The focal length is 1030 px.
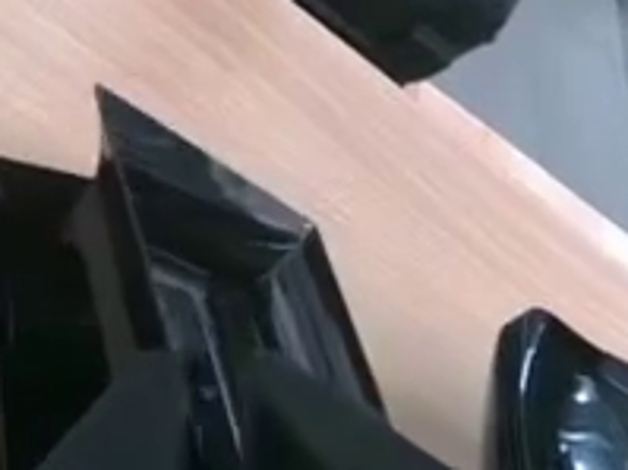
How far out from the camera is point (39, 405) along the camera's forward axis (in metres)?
0.13

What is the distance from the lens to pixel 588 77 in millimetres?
2918

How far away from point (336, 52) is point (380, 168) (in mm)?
33

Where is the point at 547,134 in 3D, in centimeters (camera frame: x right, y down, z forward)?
(53.4, -24.1, 260.5)

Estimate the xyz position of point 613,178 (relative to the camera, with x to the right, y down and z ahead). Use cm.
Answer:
(70.5, -13.9, 269.8)

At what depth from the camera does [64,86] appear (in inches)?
7.24

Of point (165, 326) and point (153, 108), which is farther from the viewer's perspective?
point (153, 108)

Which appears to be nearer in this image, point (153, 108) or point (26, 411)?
point (26, 411)

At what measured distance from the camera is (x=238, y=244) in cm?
15.1

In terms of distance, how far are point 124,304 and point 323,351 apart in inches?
1.32

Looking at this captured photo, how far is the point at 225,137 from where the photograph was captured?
0.680ft

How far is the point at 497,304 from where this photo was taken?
0.784 feet

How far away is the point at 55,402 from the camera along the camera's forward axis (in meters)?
0.13

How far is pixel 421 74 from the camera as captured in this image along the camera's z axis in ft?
1.17

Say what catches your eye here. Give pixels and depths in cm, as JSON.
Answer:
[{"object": "square plate", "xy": [165, 313], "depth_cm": 13.1}]

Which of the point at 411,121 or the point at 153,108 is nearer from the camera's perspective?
the point at 153,108

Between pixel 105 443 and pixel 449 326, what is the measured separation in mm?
152

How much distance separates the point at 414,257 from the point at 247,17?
65 millimetres
